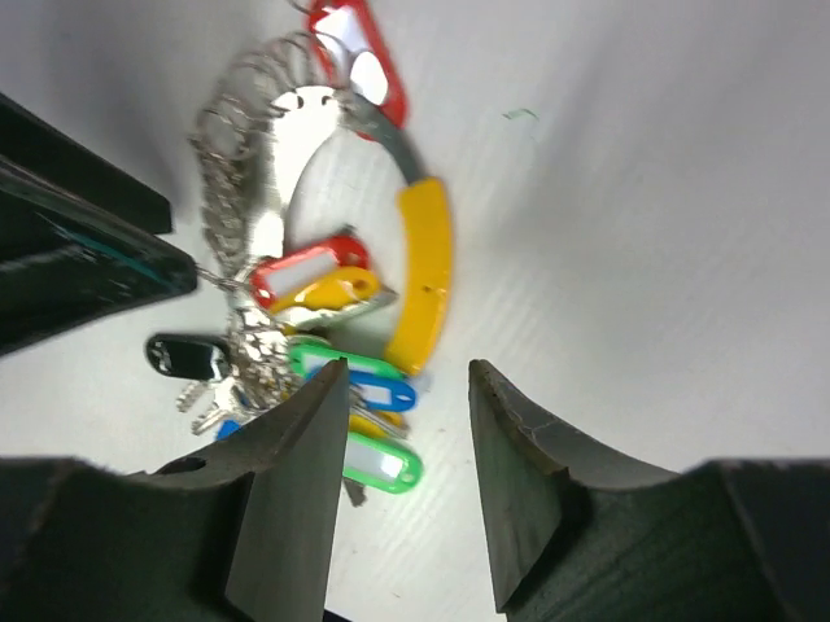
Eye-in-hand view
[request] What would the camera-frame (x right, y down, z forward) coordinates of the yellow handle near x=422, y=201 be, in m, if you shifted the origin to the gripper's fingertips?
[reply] (0.004, -0.057, 0.034)
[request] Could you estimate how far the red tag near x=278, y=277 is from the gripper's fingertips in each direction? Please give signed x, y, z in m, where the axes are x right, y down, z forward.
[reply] (-0.053, -0.031, 0.053)
